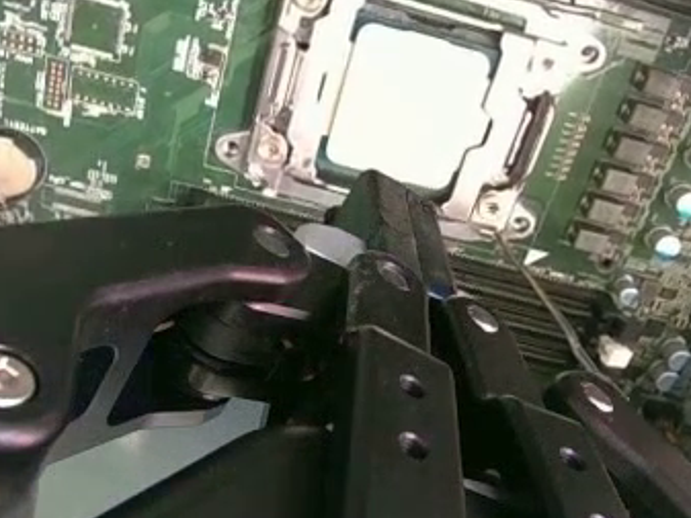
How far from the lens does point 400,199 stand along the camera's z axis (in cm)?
16.0

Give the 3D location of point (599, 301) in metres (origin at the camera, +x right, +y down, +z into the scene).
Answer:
(0.085, 0.014, 0.272)

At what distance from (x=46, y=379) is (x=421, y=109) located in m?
0.182

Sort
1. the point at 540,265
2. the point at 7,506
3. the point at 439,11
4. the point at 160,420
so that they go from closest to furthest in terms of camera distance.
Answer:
the point at 7,506 < the point at 160,420 < the point at 439,11 < the point at 540,265

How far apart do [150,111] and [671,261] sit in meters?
0.174

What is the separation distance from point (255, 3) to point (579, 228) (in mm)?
122

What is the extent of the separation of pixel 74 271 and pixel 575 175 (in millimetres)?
198

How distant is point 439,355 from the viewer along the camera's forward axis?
120mm

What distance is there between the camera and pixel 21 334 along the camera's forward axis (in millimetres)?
75

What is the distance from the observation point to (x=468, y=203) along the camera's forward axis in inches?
9.93

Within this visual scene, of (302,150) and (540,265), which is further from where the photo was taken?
(540,265)

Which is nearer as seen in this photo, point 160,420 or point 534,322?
point 160,420

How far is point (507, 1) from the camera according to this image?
0.230 metres

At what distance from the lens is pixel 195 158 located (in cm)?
25.4

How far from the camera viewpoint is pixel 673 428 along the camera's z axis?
296 mm

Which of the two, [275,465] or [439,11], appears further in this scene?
[439,11]

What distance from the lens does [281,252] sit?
4.38 inches

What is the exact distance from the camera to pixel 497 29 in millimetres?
229

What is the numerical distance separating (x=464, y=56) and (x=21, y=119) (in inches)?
5.36

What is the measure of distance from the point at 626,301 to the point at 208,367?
19.3 cm

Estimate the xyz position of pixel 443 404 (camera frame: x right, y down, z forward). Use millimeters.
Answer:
(11, 17, 93)

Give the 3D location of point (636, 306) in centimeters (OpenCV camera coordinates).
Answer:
(9.6, 1.5, 26.8)

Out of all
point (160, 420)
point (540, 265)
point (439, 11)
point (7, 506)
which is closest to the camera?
point (7, 506)
